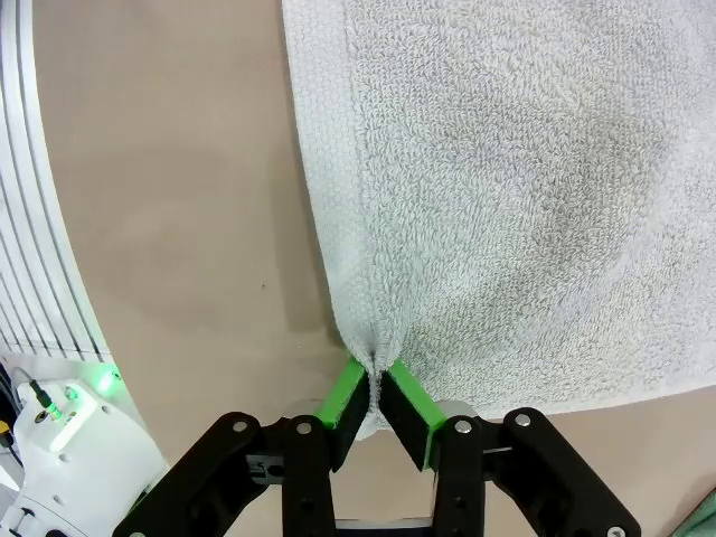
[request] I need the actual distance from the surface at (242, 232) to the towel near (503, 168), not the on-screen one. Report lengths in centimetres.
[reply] The straight-line distance between the surface at (242, 232) and the towel near (503, 168) is 8.5 centimetres.
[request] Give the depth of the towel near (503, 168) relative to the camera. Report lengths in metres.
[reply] The towel near (503, 168) sits 0.114 metres from the camera.
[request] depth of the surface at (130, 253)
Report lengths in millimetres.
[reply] In this image, the depth of the surface at (130, 253) is roughly 135 millimetres.
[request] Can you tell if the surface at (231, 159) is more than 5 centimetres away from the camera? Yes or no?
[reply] Yes.
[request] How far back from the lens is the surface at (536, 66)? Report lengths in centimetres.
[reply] The surface at (536, 66) lies at roughly 9.9 centimetres from the camera.
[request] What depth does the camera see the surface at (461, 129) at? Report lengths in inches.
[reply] From the lens, the surface at (461, 129) is about 4.3 inches away.
